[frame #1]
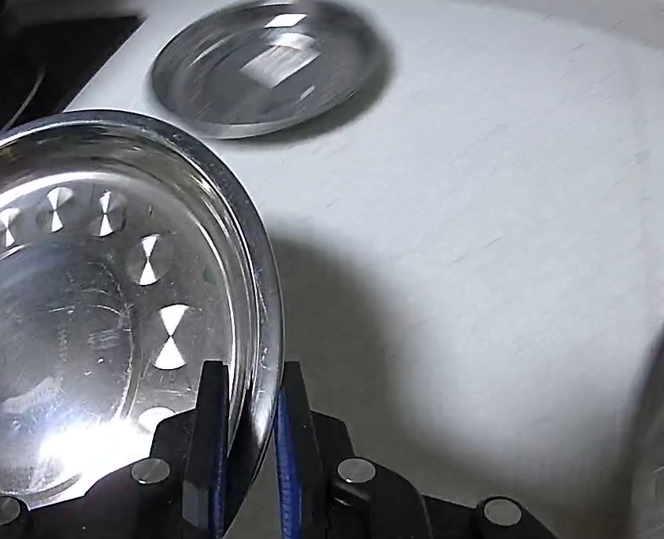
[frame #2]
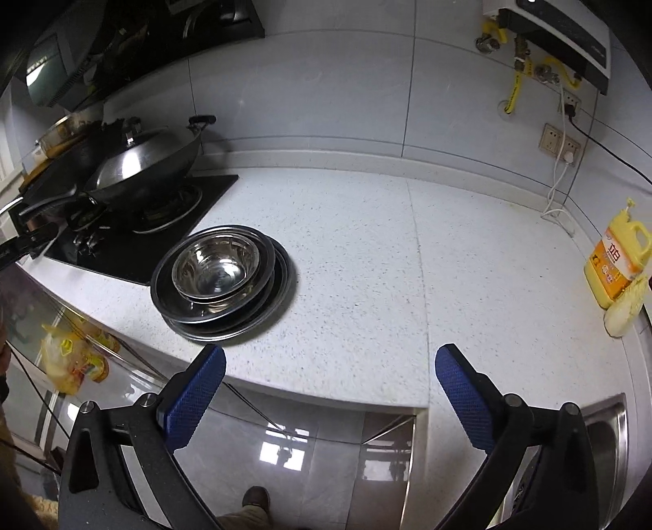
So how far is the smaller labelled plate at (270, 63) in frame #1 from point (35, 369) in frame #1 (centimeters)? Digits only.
27.5
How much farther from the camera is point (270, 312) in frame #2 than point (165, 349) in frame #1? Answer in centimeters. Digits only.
14.1
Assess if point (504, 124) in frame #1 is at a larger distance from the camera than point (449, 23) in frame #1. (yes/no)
No
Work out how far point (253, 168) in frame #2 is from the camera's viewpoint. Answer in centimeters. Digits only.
63.2
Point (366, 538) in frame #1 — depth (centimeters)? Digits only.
7.1
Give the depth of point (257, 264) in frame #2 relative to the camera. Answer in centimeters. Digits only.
30.9
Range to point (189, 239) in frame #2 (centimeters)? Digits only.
33.8
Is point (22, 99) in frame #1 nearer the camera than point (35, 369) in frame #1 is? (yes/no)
No
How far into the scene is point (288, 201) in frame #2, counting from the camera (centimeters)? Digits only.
49.7
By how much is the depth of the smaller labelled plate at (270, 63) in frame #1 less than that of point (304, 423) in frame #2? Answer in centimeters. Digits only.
52.2
